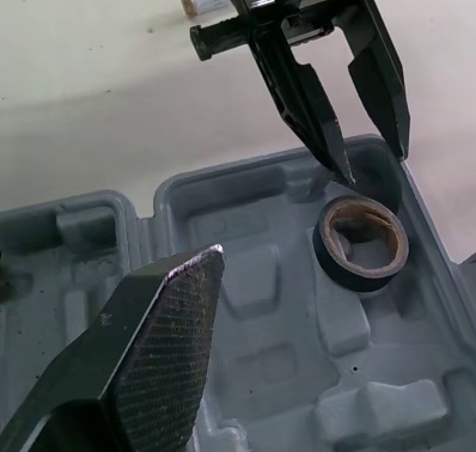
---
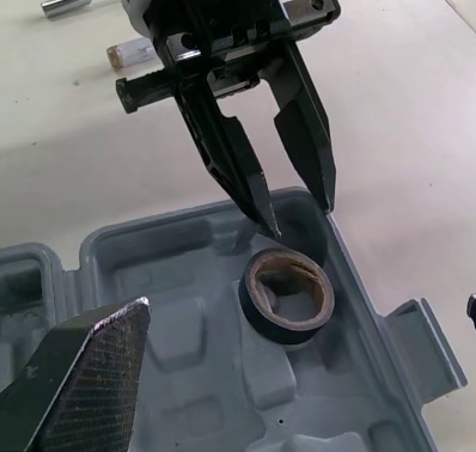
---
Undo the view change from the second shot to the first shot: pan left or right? right
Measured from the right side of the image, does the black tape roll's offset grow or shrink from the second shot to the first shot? shrink
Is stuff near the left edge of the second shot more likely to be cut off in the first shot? no
